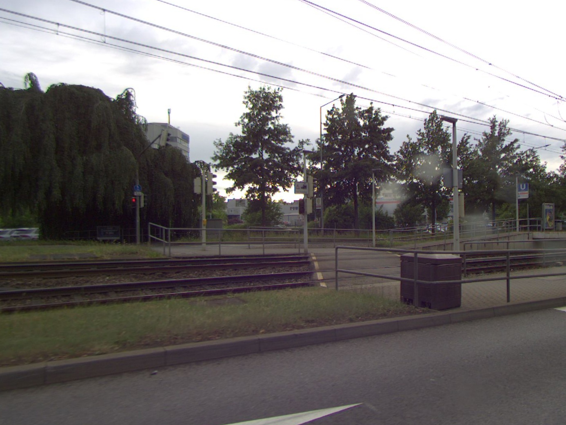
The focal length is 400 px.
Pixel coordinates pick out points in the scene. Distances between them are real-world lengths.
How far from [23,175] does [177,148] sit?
9.04 meters

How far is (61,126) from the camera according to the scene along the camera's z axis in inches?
993

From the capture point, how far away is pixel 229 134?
30880 mm

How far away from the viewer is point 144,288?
8.98 metres

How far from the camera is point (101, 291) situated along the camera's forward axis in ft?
28.0

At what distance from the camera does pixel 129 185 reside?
89.6ft

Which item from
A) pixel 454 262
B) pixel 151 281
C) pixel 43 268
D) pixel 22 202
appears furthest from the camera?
pixel 22 202

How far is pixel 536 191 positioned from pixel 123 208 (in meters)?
50.9

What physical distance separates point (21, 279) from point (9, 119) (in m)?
18.4

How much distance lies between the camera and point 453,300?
6.47 meters

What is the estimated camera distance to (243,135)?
97.4ft

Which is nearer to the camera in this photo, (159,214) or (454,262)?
(454,262)

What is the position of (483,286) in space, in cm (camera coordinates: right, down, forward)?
(444, 157, 852)

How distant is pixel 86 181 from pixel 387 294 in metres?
22.2

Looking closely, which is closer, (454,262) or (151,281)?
(454,262)

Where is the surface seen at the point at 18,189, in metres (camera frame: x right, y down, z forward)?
(-14.98, -1.25, 24.36)

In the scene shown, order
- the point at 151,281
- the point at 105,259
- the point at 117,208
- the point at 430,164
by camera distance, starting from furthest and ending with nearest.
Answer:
the point at 430,164 > the point at 117,208 > the point at 105,259 > the point at 151,281

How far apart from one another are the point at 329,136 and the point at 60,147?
21148mm

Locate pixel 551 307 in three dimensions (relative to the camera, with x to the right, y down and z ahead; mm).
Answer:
(4652, 1566, 6550)

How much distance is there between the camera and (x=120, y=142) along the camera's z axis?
27.7 m

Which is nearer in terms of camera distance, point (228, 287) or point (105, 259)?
point (228, 287)

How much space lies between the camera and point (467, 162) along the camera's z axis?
39750mm

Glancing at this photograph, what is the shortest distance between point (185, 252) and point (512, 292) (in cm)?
1044
